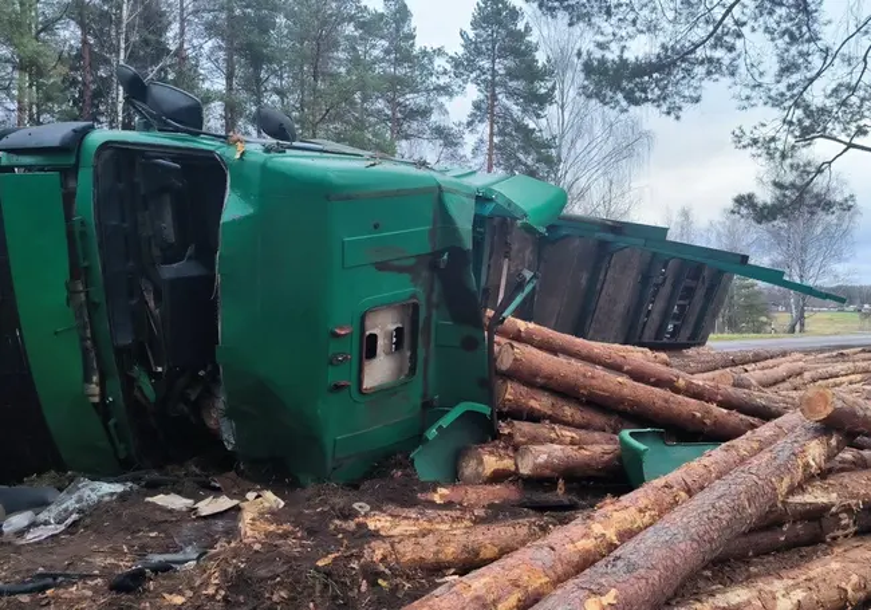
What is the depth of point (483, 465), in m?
4.336
